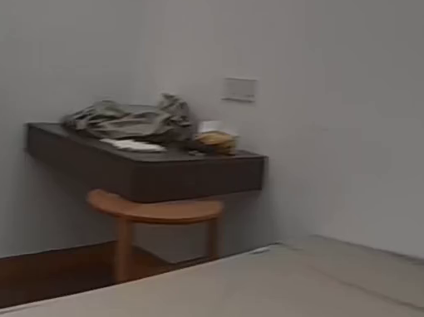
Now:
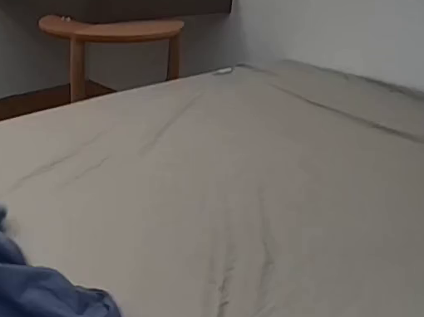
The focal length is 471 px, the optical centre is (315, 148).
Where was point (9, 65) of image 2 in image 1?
[53, 224]
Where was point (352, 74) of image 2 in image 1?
[378, 248]
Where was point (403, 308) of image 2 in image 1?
out of view
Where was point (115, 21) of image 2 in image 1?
[159, 201]
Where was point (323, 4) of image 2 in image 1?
[349, 184]
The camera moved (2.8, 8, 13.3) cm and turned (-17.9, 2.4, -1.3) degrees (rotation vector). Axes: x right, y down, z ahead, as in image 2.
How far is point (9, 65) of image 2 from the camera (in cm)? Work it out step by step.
Same point in image 1: (53, 224)
Lens distortion: too large to triangulate
Depth by eye: about 186.8 cm
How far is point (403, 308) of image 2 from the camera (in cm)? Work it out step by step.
Same point in image 1: out of view, so can't triangulate
Depth by eye: about 54.4 cm
